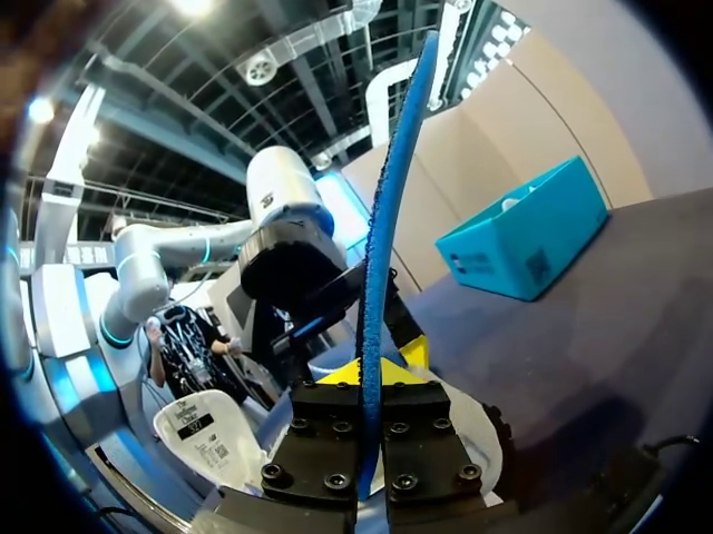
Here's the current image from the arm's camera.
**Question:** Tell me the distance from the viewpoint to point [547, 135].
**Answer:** 51.6 in

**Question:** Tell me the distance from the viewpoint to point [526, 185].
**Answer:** 19.7 in

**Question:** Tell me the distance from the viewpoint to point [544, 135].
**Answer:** 52.7 in

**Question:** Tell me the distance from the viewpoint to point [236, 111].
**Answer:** 118.5 in

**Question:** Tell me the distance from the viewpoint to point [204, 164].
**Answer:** 127.9 in

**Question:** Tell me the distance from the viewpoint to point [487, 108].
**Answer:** 63.3 in

